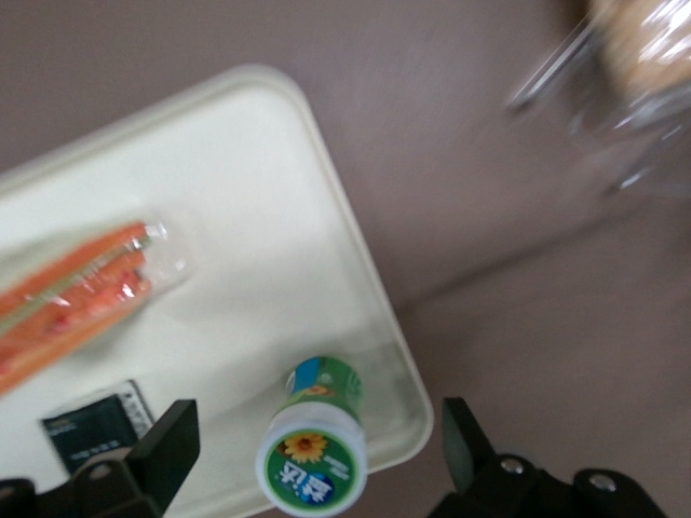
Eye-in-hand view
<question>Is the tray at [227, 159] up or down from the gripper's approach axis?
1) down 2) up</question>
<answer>2</answer>
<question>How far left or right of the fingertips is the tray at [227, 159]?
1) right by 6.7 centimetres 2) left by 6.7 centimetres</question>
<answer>2</answer>
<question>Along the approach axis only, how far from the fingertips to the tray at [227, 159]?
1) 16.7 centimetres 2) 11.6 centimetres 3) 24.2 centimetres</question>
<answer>2</answer>
